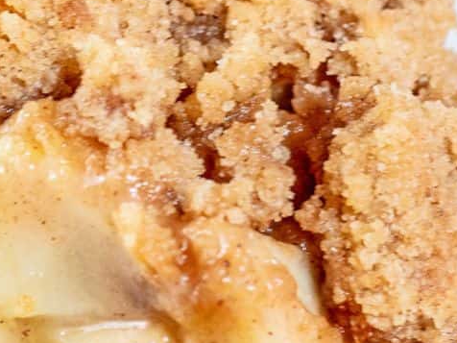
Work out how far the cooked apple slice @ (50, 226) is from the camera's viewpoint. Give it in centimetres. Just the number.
33.7
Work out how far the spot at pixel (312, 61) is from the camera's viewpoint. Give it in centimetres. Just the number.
35.3
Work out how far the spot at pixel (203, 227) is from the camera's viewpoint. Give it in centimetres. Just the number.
33.2
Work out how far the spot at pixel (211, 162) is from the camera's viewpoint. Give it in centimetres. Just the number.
34.7
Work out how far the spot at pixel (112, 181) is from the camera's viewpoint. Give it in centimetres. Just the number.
33.7
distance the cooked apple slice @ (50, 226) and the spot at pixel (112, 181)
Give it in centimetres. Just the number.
0.8
